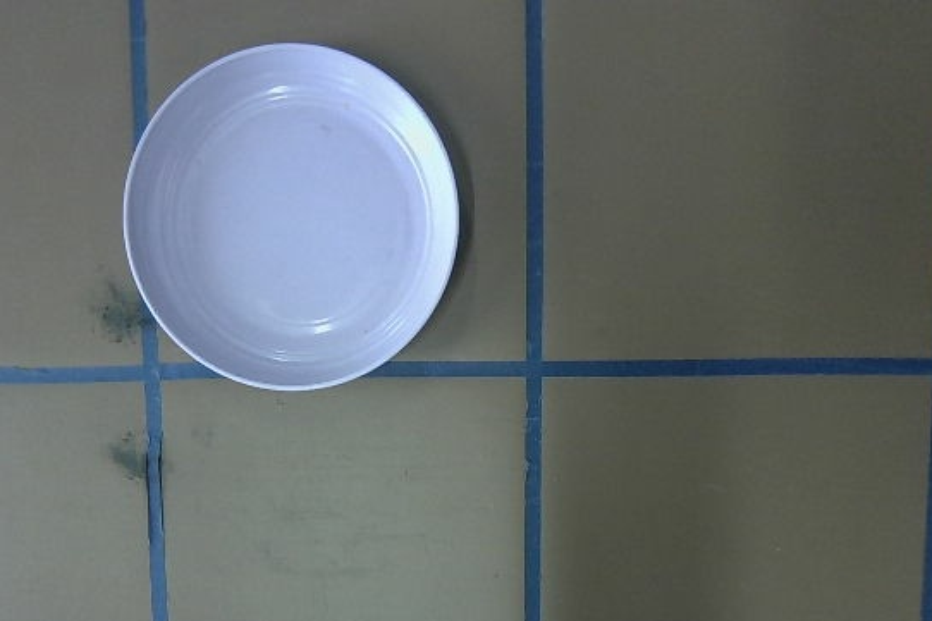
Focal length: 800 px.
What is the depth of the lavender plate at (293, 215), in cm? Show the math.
True size ≈ 20.0 cm
Opposite edges: (291, 43), (291, 391)
Size in the image = 391 - 43 = 348 px
Depth = focal length · true size / size in the image = 800 · 20.0 / 348 = 46.0 cm
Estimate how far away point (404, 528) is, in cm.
50.2
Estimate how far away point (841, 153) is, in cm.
46.4
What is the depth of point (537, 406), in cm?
48.9
